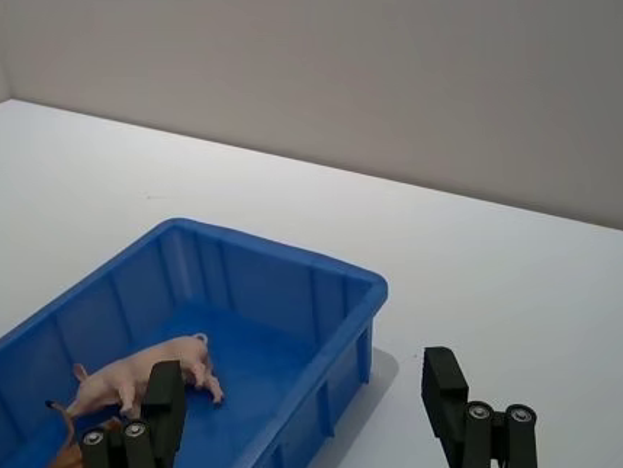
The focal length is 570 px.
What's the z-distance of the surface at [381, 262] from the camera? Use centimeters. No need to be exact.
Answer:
Around 48 cm.
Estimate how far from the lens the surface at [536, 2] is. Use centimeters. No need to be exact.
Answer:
44 cm from the camera.
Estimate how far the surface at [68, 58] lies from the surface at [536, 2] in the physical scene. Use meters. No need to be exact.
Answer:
That's roughly 0.60 m.
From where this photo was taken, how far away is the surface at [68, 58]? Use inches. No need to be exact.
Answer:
It's 30 in away.
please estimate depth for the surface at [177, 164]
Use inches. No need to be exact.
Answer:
Roughly 25 in.
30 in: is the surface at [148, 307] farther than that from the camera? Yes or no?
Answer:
No
